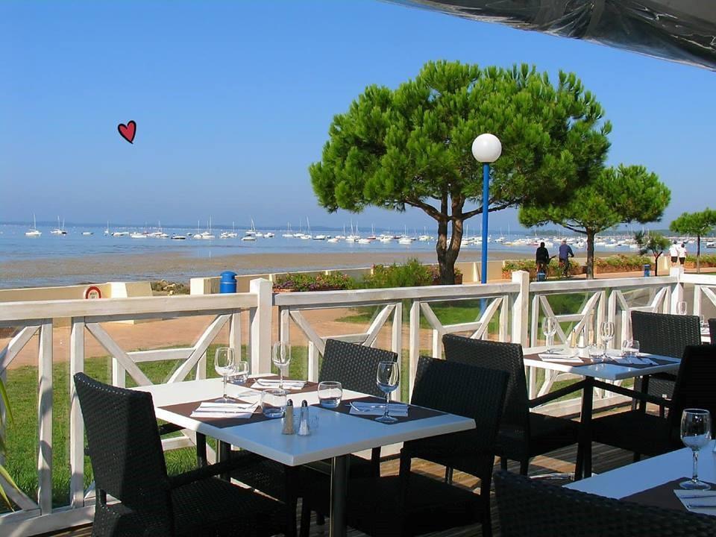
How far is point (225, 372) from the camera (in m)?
3.34
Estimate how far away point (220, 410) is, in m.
3.03
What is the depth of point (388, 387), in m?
3.06
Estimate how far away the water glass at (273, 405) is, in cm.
303.3
